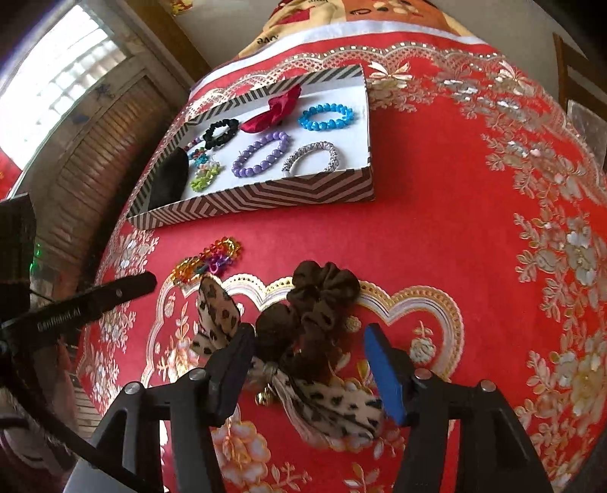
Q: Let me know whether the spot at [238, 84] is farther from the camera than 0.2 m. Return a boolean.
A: True
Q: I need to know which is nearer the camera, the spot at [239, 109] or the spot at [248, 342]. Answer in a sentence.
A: Between the spot at [239, 109] and the spot at [248, 342], the one closer to the camera is the spot at [248, 342].
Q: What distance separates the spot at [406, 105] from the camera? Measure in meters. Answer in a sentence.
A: The camera is separated from the spot at [406, 105] by 0.207 m.
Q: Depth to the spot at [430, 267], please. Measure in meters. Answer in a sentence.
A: The spot at [430, 267] sits 0.139 m from the camera.
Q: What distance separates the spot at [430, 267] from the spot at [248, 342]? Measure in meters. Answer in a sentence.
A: The spot at [430, 267] and the spot at [248, 342] sit about 0.120 m from each other.
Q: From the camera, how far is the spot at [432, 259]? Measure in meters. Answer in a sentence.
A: From the viewpoint of this photo, the spot at [432, 259] is 0.140 m away.
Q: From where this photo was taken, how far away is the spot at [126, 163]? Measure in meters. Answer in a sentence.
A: The spot at [126, 163] sits 0.468 m from the camera.
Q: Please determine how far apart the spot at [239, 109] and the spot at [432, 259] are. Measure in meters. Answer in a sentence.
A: The distance from the spot at [239, 109] to the spot at [432, 259] is 0.367 m.
